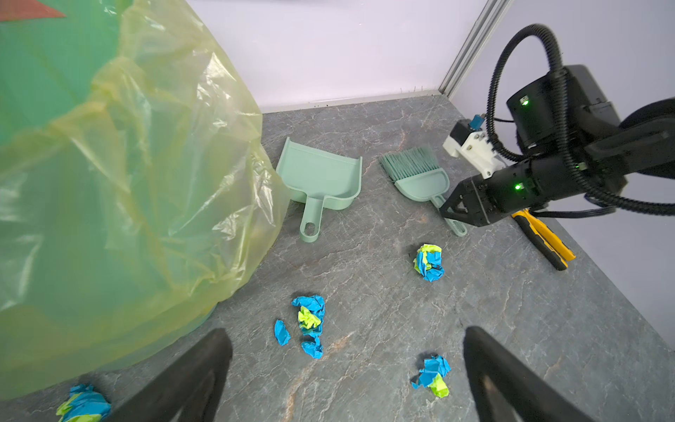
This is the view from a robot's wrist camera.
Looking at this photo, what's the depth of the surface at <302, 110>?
roughly 0.504m
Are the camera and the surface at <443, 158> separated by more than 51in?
no
